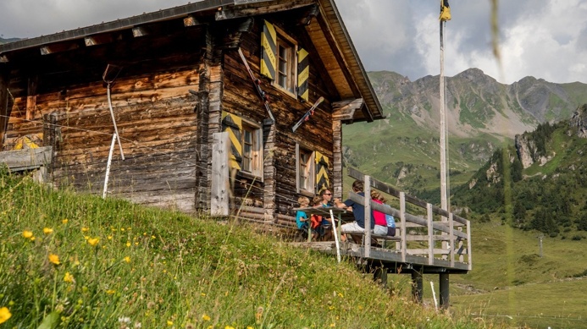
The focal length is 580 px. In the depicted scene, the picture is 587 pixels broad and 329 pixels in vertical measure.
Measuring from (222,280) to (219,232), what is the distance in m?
2.96

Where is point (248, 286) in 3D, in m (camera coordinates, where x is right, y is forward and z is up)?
(-0.49, 6.25, -1.33)

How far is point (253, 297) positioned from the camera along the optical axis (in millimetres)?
5042

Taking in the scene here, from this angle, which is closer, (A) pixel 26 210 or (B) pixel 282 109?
(A) pixel 26 210

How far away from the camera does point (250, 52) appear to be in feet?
43.8

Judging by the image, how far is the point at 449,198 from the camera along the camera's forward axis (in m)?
19.9

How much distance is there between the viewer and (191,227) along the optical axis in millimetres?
8690

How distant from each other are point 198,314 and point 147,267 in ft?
4.26

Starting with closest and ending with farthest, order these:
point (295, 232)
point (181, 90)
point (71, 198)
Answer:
point (71, 198) → point (181, 90) → point (295, 232)

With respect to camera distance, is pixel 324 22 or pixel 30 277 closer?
pixel 30 277

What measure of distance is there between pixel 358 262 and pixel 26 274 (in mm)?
8987

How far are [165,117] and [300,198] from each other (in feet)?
14.1

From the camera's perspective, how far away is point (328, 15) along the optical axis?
15.2 metres

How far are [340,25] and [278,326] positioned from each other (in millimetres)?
12463

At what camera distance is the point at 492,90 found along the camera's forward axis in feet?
4.22

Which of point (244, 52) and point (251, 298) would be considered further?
point (244, 52)

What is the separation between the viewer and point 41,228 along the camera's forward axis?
14.0 feet

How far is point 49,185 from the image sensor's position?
7711mm

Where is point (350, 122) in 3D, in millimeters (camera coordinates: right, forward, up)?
(1825, 18724, 1368)

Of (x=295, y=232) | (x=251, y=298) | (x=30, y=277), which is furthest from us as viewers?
(x=295, y=232)

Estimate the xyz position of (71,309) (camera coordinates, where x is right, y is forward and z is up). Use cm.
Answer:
(-92, 232, -60)

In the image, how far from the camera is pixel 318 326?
4527 mm

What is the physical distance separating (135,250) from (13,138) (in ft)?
33.0
